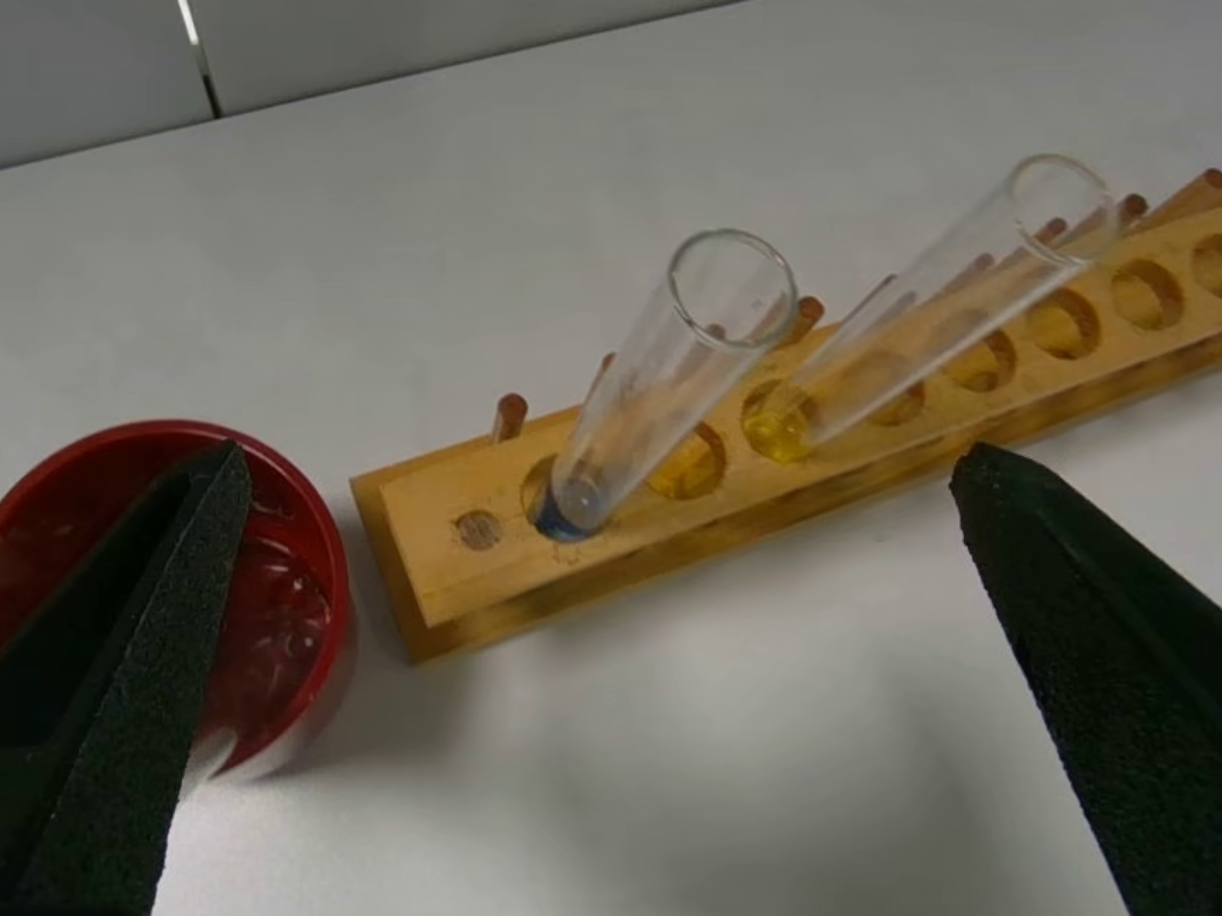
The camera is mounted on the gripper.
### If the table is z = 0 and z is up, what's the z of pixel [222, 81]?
It's 1.7 cm up.

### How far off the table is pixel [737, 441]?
Its height is 9.0 cm.

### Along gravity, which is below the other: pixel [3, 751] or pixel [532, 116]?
It's pixel [532, 116].

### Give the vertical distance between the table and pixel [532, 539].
It's 8.9 cm up.

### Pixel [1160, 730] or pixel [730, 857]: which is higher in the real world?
It's pixel [1160, 730].

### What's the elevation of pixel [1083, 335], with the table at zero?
Its height is 8.2 cm.

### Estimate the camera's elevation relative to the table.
It's 29.4 cm up.

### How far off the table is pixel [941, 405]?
Its height is 8.8 cm.

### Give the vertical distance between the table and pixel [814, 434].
It's 9.0 cm up.

